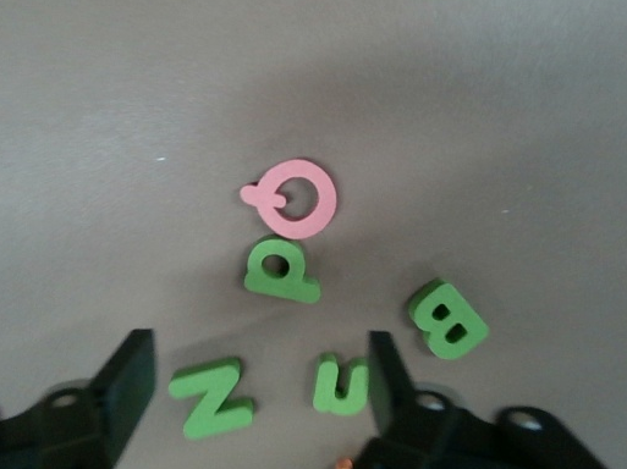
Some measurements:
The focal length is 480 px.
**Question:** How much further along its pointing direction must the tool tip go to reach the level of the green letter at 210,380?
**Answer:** Roughly 39 millimeters

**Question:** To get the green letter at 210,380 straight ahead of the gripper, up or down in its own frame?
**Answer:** Down

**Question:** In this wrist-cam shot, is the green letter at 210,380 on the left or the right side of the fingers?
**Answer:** Left

